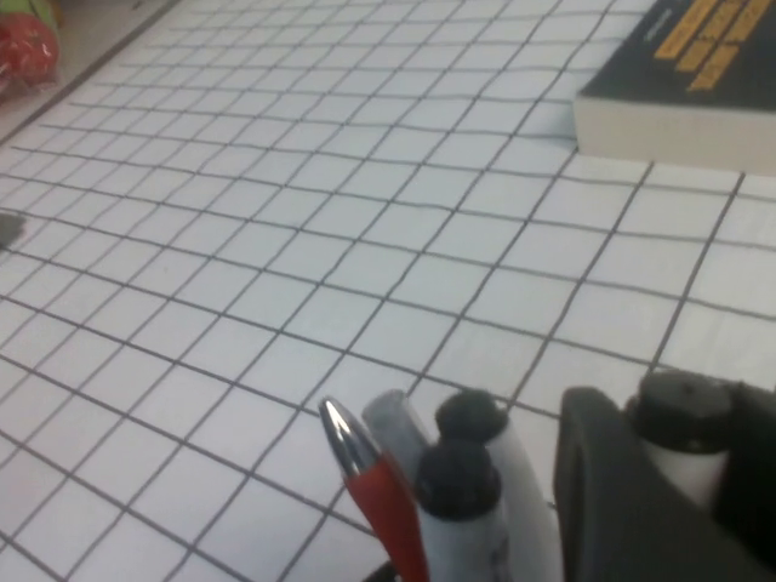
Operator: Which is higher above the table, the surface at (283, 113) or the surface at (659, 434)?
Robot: The surface at (659, 434)
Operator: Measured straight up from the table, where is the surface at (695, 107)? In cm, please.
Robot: Around 3.4 cm
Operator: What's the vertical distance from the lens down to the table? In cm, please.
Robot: Around 25.7 cm
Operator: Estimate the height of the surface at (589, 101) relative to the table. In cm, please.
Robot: Around 3.3 cm
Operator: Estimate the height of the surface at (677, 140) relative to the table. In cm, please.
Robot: Around 1.6 cm
